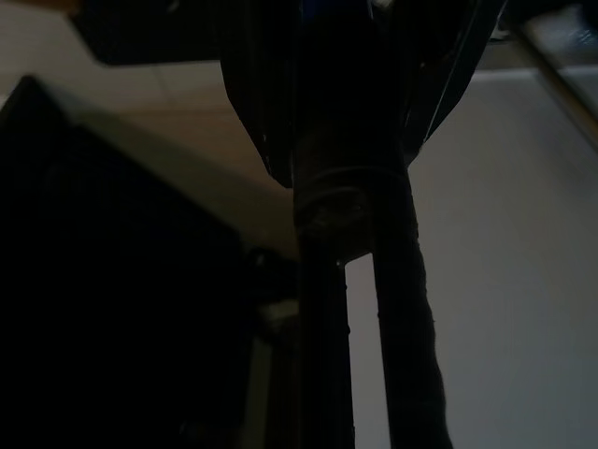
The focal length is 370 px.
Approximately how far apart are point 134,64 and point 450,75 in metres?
0.87

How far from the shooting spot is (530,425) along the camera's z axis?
0.36m

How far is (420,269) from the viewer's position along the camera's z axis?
0.06 metres

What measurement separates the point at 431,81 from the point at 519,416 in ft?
1.34

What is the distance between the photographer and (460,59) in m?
0.06

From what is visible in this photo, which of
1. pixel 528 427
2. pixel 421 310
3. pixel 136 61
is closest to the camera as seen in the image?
pixel 421 310

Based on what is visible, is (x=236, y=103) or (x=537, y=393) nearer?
(x=236, y=103)

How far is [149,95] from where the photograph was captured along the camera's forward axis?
811mm

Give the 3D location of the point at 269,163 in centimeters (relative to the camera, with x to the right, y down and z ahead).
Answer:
(-0.7, -1.5, 8.2)

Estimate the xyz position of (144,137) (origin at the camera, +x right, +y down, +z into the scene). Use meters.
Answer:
(-0.377, -0.225, 0.885)

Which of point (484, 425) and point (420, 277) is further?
point (484, 425)

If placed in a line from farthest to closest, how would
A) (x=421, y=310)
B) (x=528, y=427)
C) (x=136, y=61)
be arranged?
1. (x=136, y=61)
2. (x=528, y=427)
3. (x=421, y=310)

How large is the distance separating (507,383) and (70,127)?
0.97 metres

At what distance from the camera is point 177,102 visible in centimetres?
81.4

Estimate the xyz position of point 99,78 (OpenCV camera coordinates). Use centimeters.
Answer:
(-44.0, -33.3, 80.0)

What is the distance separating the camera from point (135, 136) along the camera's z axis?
885mm

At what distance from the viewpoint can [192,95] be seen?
2.631ft

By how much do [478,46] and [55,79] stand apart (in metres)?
0.99

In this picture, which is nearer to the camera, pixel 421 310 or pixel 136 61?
pixel 421 310

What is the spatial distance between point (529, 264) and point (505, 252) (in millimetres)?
29

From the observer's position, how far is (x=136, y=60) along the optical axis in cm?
77.4

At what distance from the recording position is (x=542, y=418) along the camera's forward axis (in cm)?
36.0

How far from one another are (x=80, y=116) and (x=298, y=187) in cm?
98.0
